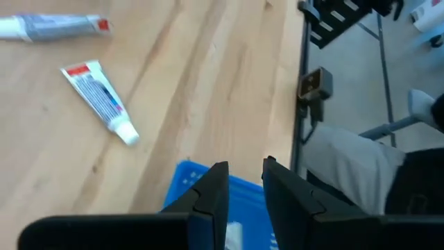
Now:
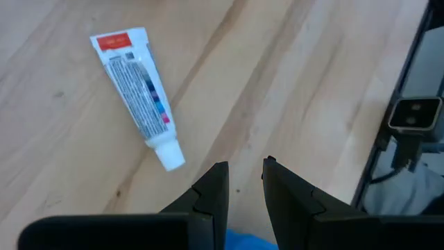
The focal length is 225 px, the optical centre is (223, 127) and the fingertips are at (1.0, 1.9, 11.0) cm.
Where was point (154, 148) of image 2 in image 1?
[114, 129]
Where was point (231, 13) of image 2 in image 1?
[156, 45]
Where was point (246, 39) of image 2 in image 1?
[171, 59]
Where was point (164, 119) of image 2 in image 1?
[118, 108]
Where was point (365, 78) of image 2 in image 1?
[271, 68]
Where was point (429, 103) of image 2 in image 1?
[316, 73]
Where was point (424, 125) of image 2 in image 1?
[316, 87]
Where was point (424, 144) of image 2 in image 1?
[323, 101]
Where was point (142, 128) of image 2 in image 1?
[104, 116]
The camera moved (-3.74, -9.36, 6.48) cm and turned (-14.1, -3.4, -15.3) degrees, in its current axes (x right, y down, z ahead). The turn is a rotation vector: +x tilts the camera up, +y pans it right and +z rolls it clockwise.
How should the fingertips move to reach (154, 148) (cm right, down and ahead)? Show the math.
Same point in image 1: (114, 129)
Lens distortion: small
With the camera's turn undone = (114, 129) rotated by (14.1, 3.4, 15.3) degrees = (136, 46)
Disparity in y = 46 - 148 = -102 px
Pixels from centre = 46 - 127 = -81 px
Depth = (focal length × move down - pixels from centre × move ahead) / disparity = (225 × (-9.36) - (-81) × 6.48) / (-102) = (-2106 - (-524.88)) / (-102) = -1581.12 / (-102) = 15.5 cm
Right of the camera = (x - centre x) × depth / focal length = (154 - 223) × 15.5 / 225 = -4.8 cm
Down from the camera = (y - centre y) × depth / focal length = (148 - 127) × 15.5 / 225 = 1.4 cm
From the fingertips = (right, down, depth) - fingertips = (-4.8, 1.4, 15.5) - (1.0, 1.9, 11.0) = (-5.8, -0.5, 4.5) cm
Between the fingers? no
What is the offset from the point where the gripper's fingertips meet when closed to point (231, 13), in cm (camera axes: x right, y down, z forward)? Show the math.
Same point in image 1: (156, 45)
Lens distortion: small
With the camera's turn undone = (156, 45) rotated by (14.1, 3.4, 15.3) degrees = (197, -39)
Disparity in y = -39 - 13 = -52 px
Pixels from centre = -39 - 127 = -166 px
Depth = (focal length × move down - pixels from centre × move ahead) / disparity = (225 × (-9.36) - (-166) × 6.48) / (-52) = (-2106 - (-1075.68)) / (-52) = -1030.32 / (-52) = 19.8 cm
Right of the camera = (x - centre x) × depth / focal length = (231 - 223) × 19.8 / 225 = 0.7 cm
Down from the camera = (y - centre y) × depth / focal length = (13 - 127) × 19.8 / 225 = -10.0 cm
From the fingertips = (right, down, depth) - fingertips = (0.7, -10.0, 19.8) - (1.0, 1.9, 11.0) = (-0.3, -11.9, 8.8) cm
Between the fingers? no
